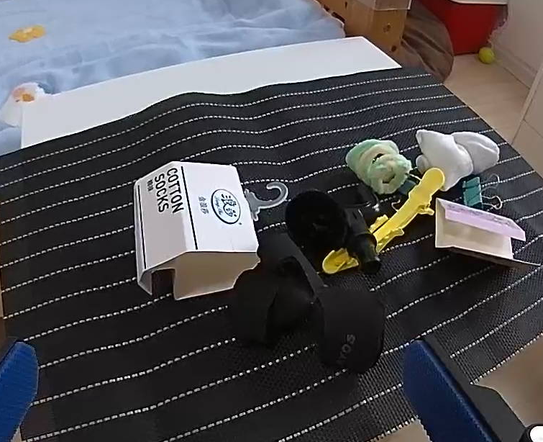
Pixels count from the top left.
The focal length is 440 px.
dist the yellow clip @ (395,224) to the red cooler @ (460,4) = 145 cm
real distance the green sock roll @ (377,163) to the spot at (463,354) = 14 cm
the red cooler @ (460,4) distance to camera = 135 cm
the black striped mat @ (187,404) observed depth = 20 cm
